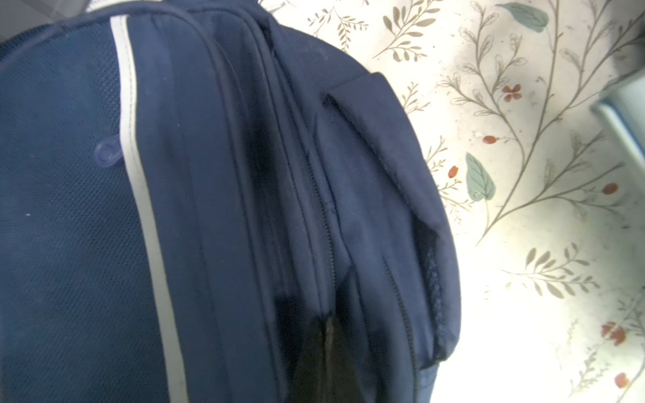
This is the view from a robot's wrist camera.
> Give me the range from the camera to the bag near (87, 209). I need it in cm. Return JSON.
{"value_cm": 10.1}
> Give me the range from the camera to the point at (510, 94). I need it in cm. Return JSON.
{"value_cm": 15.5}
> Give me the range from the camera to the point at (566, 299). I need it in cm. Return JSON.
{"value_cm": 14.0}
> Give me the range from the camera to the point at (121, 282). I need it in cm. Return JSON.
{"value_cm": 10.0}
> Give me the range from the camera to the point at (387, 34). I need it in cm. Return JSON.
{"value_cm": 17.9}
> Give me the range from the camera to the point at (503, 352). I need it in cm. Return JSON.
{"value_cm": 14.7}
